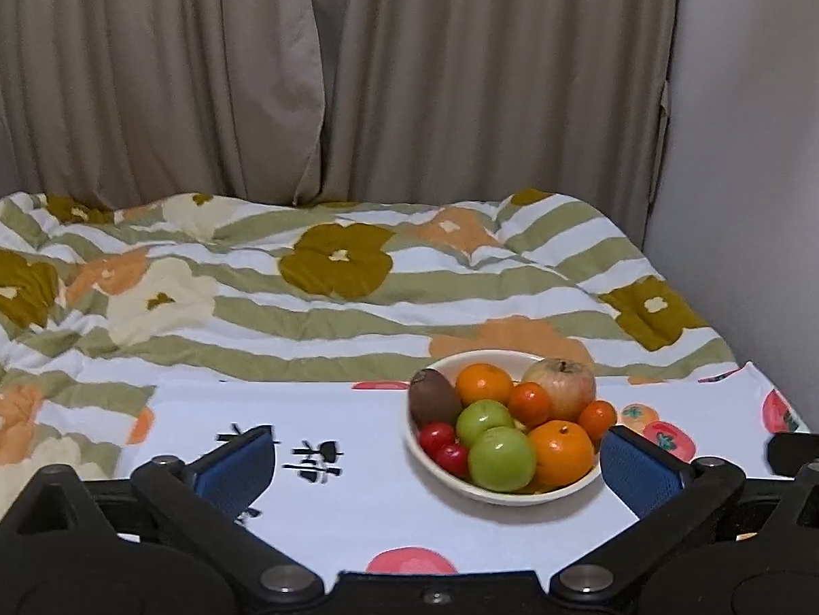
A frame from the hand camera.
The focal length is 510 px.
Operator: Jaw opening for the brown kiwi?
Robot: 1.8 inches or so.
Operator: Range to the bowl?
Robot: Around 21.2 inches.
